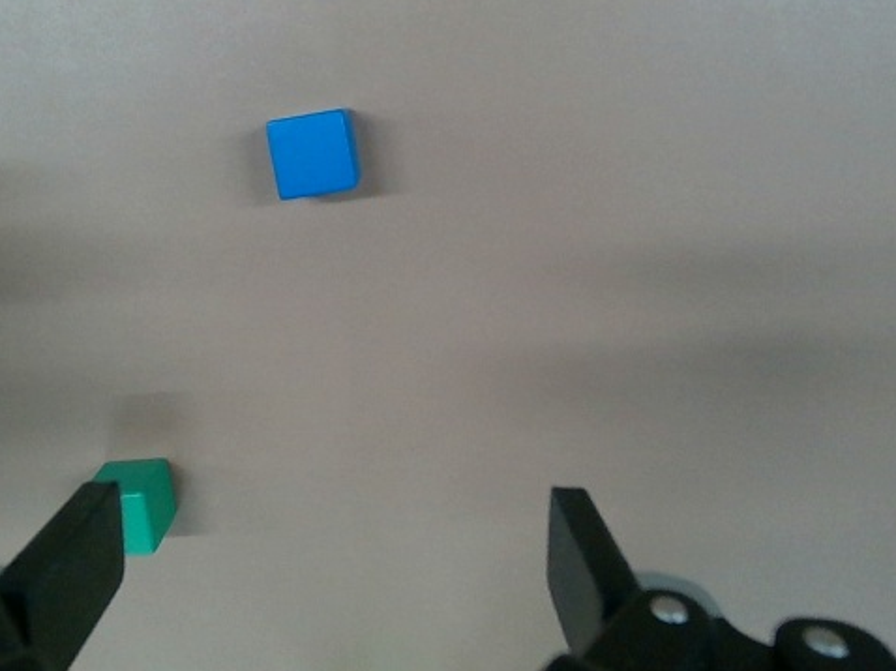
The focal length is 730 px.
1. If the green cube at (147, 482) were moved halfway toward the blue block at (313, 145), would it then be left of the blue block at (313, 145) in the camera's view?
Yes
2. If a spotlight sweeping sideways lit the green cube at (147, 482) first and then the blue block at (313, 145), which way was it moving, left or right?
Right
3. When handing tools across in bottom-to-top image order, which of the blue block at (313, 145) or the green cube at (147, 482) passes over last?
The blue block
